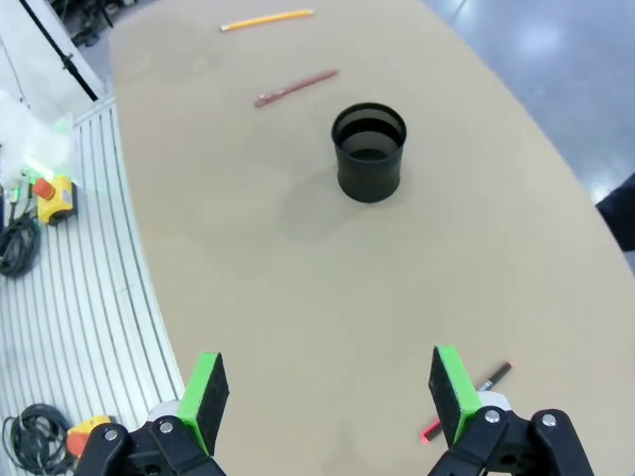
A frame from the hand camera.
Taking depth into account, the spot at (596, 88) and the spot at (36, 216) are 251.3 centimetres apart.
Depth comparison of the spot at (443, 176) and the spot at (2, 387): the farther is the spot at (2, 387).
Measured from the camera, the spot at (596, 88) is 165.2 centimetres away.
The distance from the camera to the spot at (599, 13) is 190.3 centimetres.
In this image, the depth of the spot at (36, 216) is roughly 71.6 centimetres.
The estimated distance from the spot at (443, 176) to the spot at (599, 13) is 281.1 centimetres.
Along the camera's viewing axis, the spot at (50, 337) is 61.3 centimetres out.
